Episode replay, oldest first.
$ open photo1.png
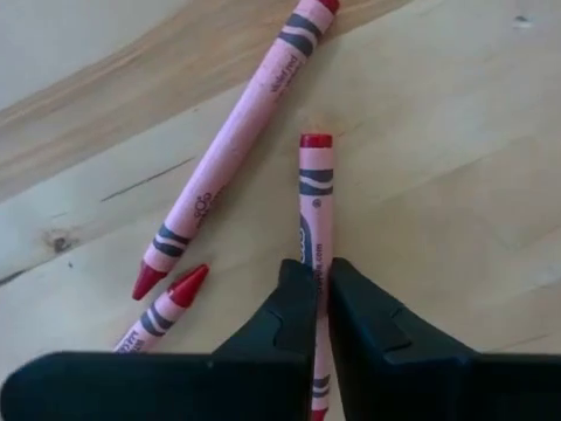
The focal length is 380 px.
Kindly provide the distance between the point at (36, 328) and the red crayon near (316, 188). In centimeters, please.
8.5 centimetres
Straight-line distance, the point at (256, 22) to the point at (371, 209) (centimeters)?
5.1 centimetres
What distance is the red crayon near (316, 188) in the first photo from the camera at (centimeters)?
8.7 centimetres
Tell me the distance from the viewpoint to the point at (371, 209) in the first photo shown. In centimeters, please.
9.4 centimetres
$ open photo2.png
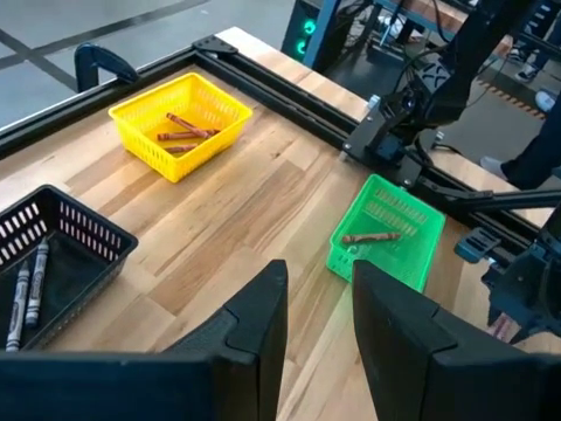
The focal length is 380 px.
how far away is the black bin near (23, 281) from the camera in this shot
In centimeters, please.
34.8 centimetres
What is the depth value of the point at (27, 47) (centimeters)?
190.5 centimetres
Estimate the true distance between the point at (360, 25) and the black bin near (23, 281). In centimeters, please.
263.2 centimetres
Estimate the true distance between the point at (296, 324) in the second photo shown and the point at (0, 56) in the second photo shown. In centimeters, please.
211.9 centimetres
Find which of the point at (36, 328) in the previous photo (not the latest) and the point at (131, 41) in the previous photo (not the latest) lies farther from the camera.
the point at (36, 328) in the previous photo (not the latest)
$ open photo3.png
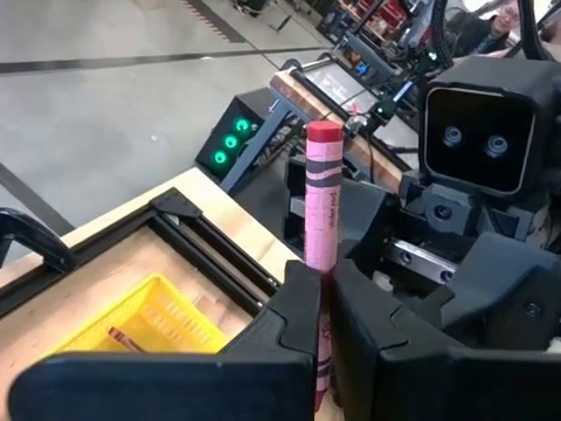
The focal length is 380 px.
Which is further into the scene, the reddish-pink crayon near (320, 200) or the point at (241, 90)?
the point at (241, 90)
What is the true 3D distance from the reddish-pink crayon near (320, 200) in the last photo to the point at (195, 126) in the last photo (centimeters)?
253.6 centimetres
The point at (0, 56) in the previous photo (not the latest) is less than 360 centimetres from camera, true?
yes
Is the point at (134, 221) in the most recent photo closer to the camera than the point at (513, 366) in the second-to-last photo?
no
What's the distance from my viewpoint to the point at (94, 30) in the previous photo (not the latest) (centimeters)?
214.9 centimetres
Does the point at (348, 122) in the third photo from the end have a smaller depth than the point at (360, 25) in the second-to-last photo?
yes
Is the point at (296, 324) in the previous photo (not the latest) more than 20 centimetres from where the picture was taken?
yes
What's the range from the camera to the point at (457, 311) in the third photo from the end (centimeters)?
10.3 centimetres
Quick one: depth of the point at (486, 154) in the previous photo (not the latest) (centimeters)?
229.1 centimetres
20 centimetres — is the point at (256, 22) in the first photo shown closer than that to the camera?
yes
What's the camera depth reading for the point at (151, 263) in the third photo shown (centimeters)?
48.8 centimetres
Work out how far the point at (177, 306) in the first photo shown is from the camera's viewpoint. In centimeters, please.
9.7 centimetres
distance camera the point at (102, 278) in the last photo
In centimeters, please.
43.4 centimetres
